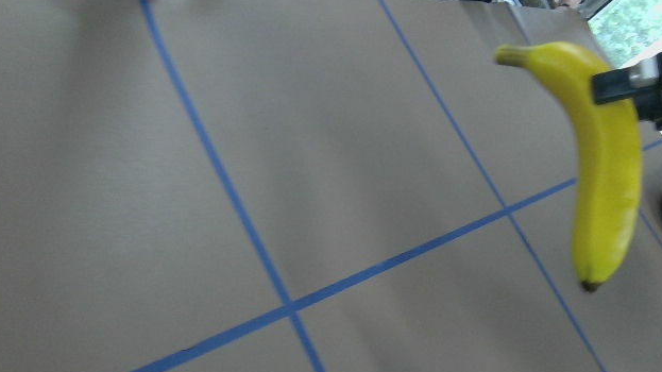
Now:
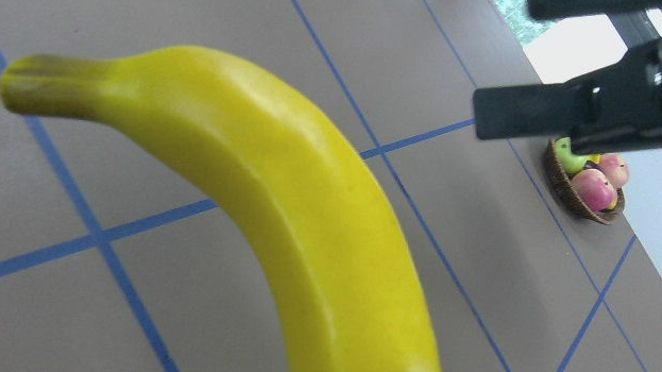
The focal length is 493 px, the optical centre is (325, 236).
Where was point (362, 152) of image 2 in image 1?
[490, 214]
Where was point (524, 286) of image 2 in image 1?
[654, 341]
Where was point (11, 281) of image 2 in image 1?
[235, 346]
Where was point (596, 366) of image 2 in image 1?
out of view
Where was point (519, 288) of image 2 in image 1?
[649, 343]
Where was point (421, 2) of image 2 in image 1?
hidden
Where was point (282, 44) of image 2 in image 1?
[415, 118]
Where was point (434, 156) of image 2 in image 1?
[556, 212]
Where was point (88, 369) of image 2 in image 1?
out of view
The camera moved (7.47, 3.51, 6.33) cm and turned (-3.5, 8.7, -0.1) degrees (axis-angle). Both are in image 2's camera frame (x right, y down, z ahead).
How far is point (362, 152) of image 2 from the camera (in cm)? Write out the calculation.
Same point in image 1: (490, 214)
Lens distortion: small
Corrected for the turn = (490, 214) rotated by (3.5, -8.7, 0.1) degrees = (411, 185)
Shift in x = 411 − 362 = 49 px
Pixels from centre = 411 − 325 = 86 px
Depth = (focal length × move right − pixels from centre × move ahead) / shift = (493 × 7.47 − 86 × 6.33) / 49 = (3682.71 − 544.38) / 49 = 3138.33 / 49 = 64.0 cm
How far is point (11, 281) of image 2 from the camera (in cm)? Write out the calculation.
Same point in image 1: (235, 346)
Lens distortion: small
Corrected for the turn = (235, 346) rotated by (3.5, -8.7, 0.1) degrees = (156, 318)
Shift in x = 156 − 11 = 145 px
Pixels from centre = 156 − 325 = -169 px
Depth = (focal length × move right − pixels from centre × move ahead) / shift = (493 × 7.47 − (-169) × 6.33) / 145 = (3682.71 − (-1069.77)) / 145 = 4752.48 / 145 = 32.8 cm
